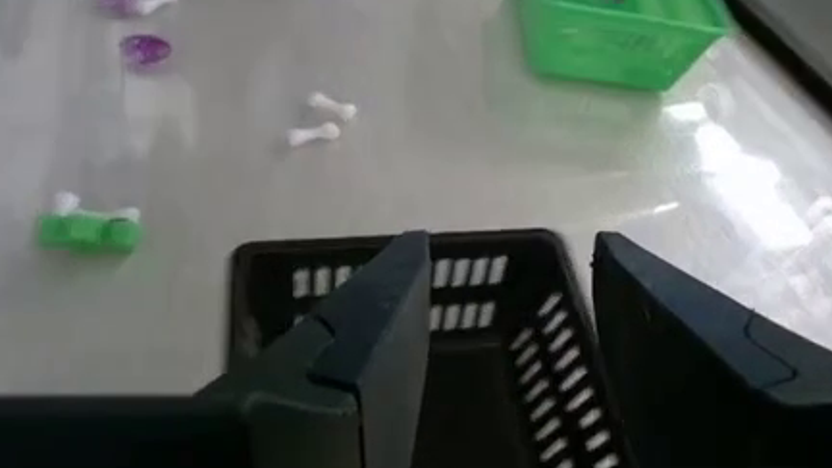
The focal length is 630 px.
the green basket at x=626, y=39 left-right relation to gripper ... Right
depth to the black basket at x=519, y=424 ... 224mm
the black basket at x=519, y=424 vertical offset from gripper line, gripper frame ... 112mm down
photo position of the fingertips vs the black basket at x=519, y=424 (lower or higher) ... Higher
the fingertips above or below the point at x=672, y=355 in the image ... Above
